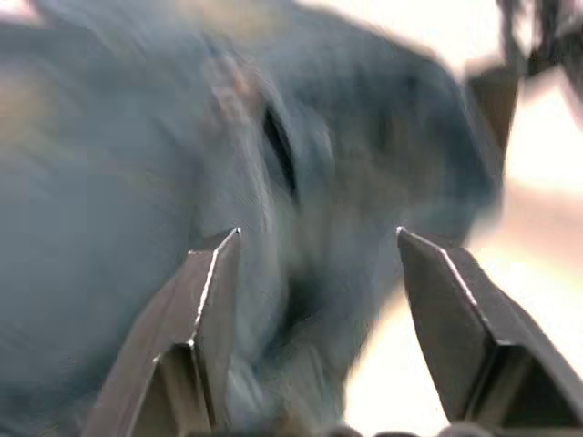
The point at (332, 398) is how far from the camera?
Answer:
11.5 centimetres
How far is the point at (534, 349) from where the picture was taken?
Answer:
5.6 centimetres
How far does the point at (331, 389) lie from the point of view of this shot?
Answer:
11.7 centimetres
